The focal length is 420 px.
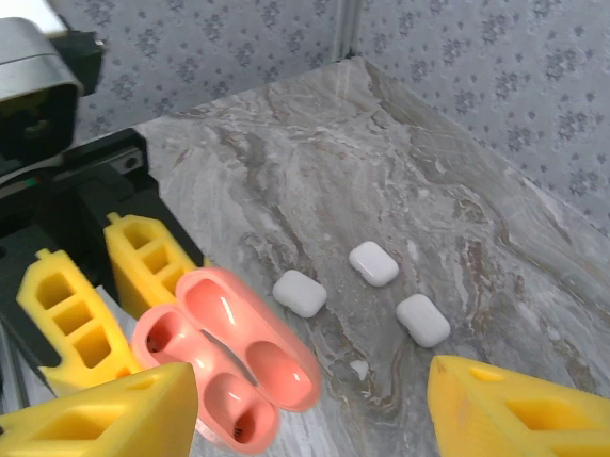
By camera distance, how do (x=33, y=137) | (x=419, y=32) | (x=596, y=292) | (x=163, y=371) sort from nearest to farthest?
1. (x=163, y=371)
2. (x=33, y=137)
3. (x=596, y=292)
4. (x=419, y=32)

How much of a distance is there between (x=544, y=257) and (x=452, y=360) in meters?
0.551

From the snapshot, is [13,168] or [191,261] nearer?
[13,168]

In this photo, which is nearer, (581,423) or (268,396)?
(581,423)

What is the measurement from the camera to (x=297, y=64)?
881mm

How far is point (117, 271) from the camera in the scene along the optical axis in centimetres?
16.5

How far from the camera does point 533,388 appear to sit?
0.242 feet

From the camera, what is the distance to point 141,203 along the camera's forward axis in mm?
165

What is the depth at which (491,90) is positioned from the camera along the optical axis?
0.667 meters

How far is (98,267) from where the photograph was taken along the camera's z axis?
18.7cm

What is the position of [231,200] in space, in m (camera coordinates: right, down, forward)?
(-0.103, -0.039, 0.591)

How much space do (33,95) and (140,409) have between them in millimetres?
85

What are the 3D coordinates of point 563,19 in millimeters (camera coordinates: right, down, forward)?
(342, -276, 538)

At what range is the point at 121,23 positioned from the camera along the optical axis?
0.632 metres

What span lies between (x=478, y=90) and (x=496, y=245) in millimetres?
285

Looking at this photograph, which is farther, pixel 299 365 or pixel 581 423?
pixel 299 365

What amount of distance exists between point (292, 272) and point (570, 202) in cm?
44.7

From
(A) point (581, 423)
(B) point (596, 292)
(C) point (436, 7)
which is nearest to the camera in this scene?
(A) point (581, 423)

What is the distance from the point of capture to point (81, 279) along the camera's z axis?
0.142 meters

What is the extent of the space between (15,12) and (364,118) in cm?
65.0

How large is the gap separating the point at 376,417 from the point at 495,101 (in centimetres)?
52.7

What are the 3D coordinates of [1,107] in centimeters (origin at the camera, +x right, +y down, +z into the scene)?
(-7.5, -3.0, 10.2)

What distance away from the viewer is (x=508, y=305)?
0.505 meters
